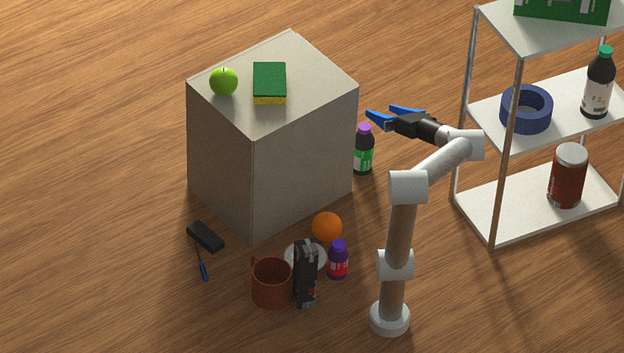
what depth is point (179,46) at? 450cm
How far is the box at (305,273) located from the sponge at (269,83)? 42cm
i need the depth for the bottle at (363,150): 414cm
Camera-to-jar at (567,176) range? 404cm
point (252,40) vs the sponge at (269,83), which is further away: Point (252,40)
